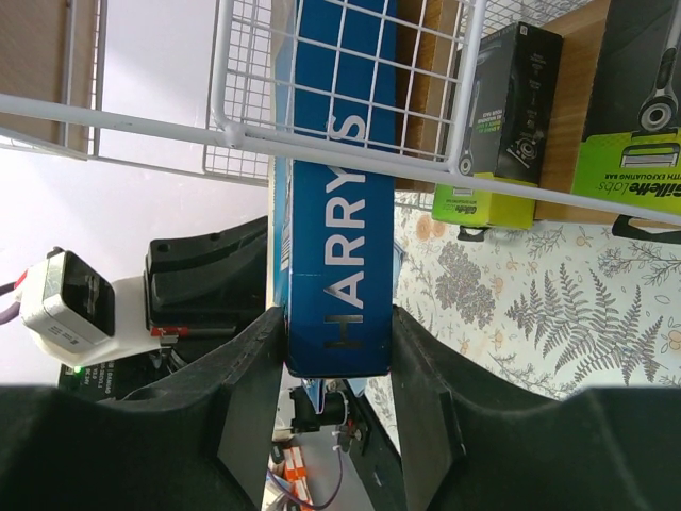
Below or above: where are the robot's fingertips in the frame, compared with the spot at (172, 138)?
below
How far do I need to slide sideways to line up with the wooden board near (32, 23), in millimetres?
left by 166 millimetres
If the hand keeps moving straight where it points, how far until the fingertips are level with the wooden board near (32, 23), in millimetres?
159 millimetres
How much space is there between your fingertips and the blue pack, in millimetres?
40 millimetres
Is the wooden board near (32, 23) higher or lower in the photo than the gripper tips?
higher
